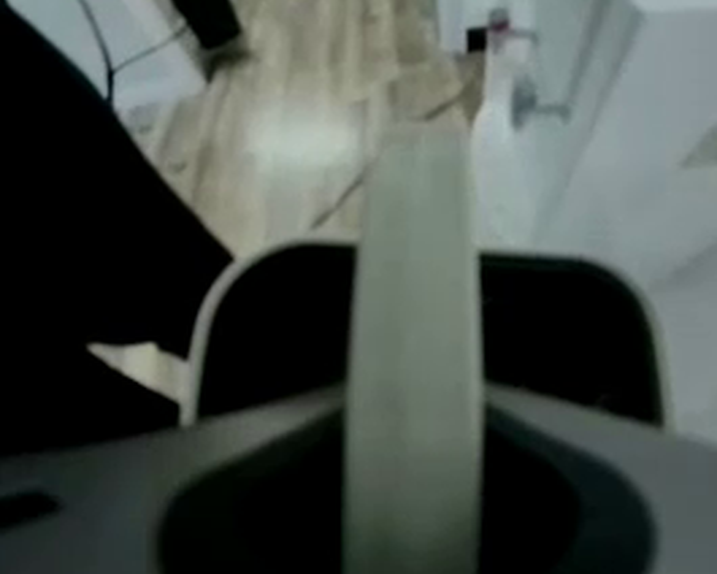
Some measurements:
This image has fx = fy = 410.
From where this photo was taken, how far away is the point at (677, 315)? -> 54.9 centimetres from the camera.
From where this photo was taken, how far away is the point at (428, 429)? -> 8.0 centimetres from the camera.
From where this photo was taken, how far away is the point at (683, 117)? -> 18.5 centimetres from the camera.
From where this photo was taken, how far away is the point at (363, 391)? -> 8.3 centimetres from the camera.
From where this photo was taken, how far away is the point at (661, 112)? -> 18.2 centimetres from the camera.
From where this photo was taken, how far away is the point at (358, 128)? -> 112.2 centimetres from the camera.
